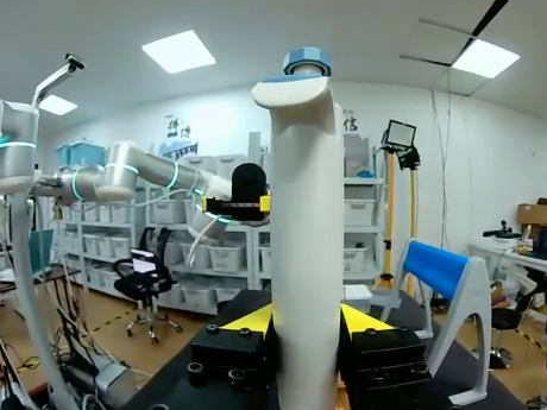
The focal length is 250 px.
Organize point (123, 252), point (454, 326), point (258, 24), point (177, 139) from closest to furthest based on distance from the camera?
1. point (454, 326)
2. point (258, 24)
3. point (123, 252)
4. point (177, 139)

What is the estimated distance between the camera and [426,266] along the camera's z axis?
15.45 inches

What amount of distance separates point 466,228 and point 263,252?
2323mm

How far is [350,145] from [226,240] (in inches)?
64.66

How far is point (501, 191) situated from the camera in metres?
2.185

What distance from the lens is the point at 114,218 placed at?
8.354 ft

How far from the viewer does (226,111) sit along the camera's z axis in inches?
113.28

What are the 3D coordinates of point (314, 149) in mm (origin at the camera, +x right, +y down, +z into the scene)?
(12, -17, 73)

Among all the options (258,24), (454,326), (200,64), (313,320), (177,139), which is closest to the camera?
(313,320)

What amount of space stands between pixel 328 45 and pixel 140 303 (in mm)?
3304

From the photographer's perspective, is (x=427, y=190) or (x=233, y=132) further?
(x=233, y=132)

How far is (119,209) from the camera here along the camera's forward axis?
8.289ft

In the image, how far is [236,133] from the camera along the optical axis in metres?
2.833

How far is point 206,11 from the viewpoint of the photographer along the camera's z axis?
150.2cm

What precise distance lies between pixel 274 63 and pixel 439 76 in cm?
185.6

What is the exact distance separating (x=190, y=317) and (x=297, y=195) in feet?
8.689

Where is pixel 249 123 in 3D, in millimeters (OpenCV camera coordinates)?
(-300, -950, 2811)

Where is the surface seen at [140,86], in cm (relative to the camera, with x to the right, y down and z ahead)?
(-176.1, -152.2, 265.9)

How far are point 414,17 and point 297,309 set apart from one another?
2.245 metres

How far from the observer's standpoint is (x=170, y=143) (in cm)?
300.3

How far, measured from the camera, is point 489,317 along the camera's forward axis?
23.0 centimetres

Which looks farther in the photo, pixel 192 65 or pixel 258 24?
pixel 192 65

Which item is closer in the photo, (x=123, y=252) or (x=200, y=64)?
(x=200, y=64)
